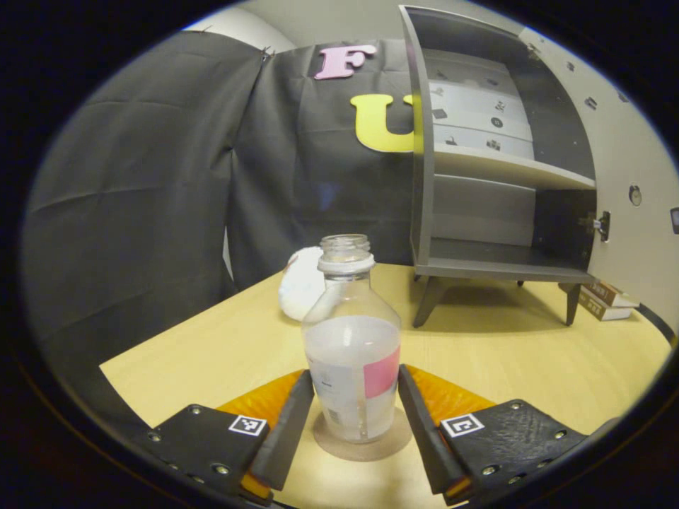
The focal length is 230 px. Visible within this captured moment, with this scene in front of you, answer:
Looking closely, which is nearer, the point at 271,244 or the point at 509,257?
the point at 509,257

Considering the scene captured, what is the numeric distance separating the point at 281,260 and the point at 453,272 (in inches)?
30.16

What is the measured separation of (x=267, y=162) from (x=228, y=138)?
26.7 cm

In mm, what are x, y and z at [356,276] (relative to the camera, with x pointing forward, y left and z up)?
(121, -9, -13)

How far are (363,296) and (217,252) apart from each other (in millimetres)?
926

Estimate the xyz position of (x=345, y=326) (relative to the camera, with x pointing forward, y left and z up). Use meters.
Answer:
(0.112, -0.003, -0.043)

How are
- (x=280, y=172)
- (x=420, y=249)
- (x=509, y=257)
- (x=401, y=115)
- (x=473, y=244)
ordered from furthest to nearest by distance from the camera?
(x=280, y=172) > (x=401, y=115) > (x=473, y=244) > (x=509, y=257) > (x=420, y=249)

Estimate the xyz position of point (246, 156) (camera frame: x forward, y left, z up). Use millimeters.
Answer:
(861, 419, 492)

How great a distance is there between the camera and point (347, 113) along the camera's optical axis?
0.739 meters

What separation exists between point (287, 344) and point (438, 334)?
0.267m

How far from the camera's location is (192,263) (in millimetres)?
762

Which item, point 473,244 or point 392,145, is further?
point 392,145

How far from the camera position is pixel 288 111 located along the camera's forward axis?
788mm

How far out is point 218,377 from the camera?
249mm

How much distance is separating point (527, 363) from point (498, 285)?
0.378 meters

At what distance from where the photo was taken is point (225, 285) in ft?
3.124

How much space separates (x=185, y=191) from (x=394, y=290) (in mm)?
847

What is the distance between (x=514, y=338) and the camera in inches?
11.63

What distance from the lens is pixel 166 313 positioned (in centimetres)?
65.2

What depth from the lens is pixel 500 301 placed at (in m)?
0.447

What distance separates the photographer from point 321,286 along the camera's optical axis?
408 mm

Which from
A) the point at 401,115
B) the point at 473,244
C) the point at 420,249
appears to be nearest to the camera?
the point at 420,249

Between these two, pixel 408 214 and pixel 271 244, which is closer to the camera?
pixel 408 214
